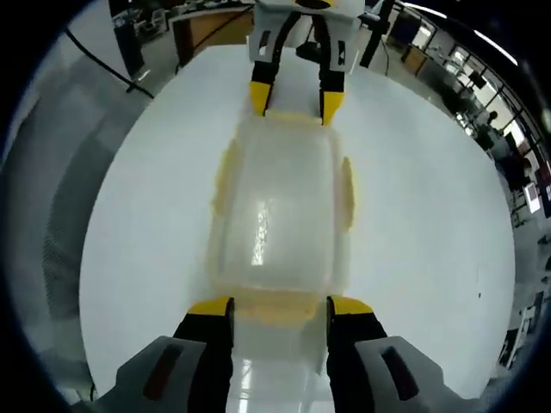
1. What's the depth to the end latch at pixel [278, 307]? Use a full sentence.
The distance between the lens and the end latch at pixel [278, 307] is 11.8 centimeters.
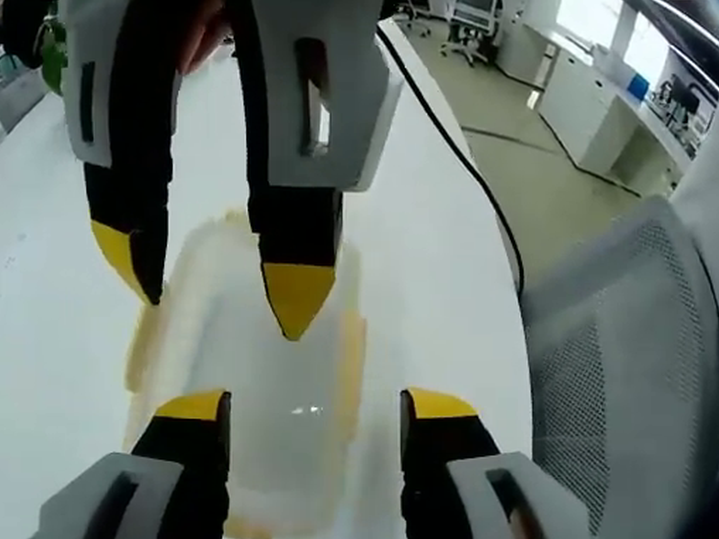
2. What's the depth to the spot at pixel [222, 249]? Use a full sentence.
The distance between the lens and the spot at pixel [222, 249] is 24.5 centimeters.
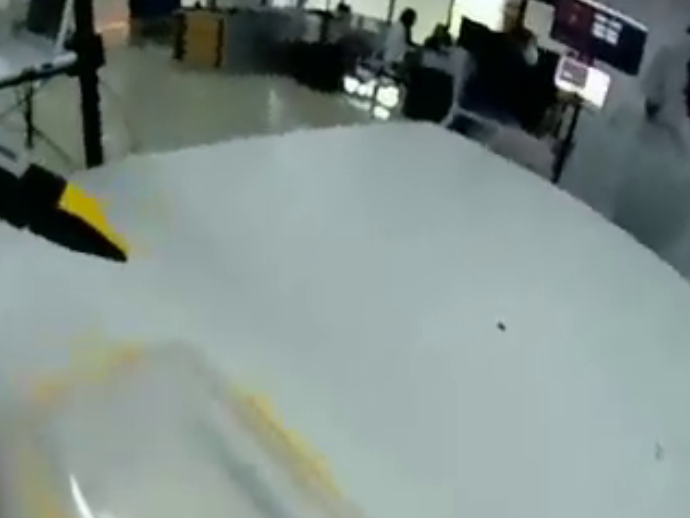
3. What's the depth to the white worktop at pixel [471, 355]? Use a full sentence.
The distance between the lens and the white worktop at pixel [471, 355] is 39.3 centimeters.
